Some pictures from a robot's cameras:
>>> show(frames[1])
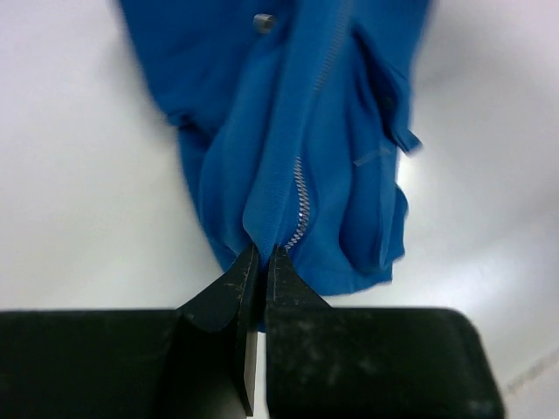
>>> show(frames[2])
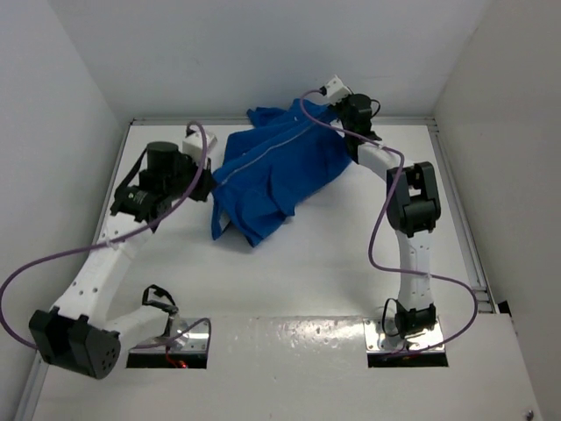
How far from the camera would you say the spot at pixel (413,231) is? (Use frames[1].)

Somewhere near 398 mm.

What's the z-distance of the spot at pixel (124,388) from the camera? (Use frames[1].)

Somewhere near 30 mm.

